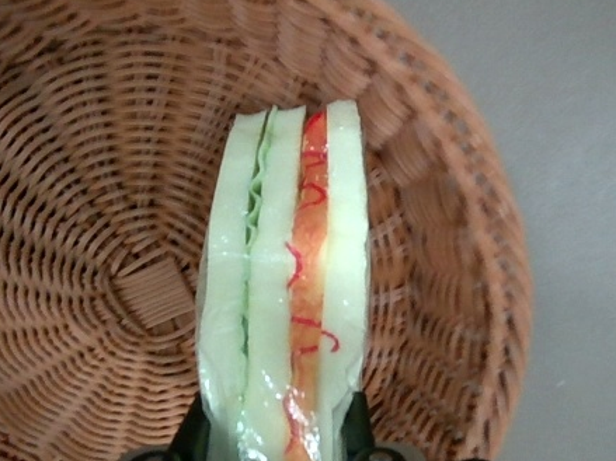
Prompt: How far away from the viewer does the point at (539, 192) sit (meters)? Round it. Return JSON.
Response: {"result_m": 0.23}

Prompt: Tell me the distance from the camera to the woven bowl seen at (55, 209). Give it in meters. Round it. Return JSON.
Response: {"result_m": 0.23}

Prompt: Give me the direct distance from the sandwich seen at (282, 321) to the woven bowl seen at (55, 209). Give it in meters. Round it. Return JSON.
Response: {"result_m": 0.13}

